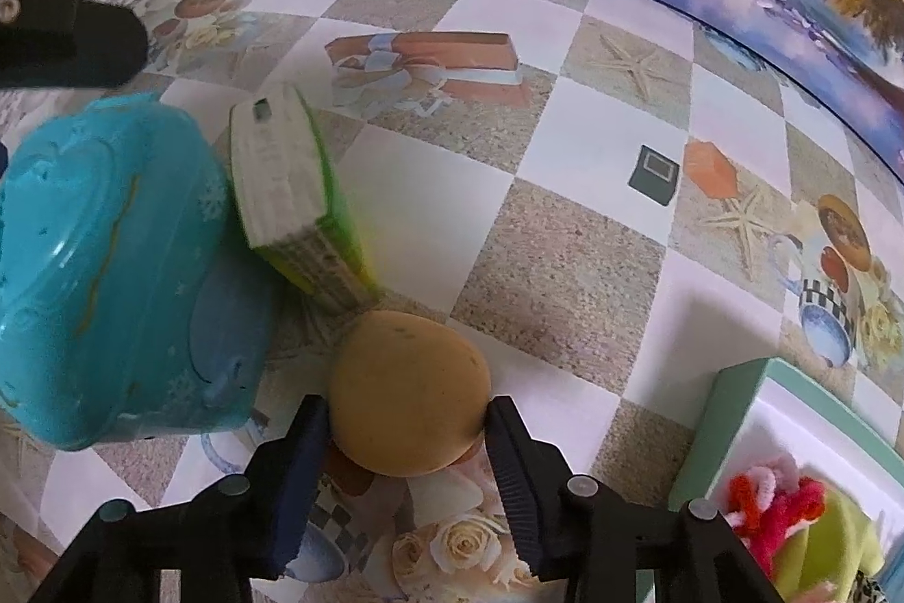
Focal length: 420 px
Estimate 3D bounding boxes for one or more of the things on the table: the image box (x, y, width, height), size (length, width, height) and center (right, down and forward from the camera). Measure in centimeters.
1. green white small box: [229, 84, 149, 228]; [4.8, 2.3, 6.3]; [-4.0, -2.5, 11.8] cm

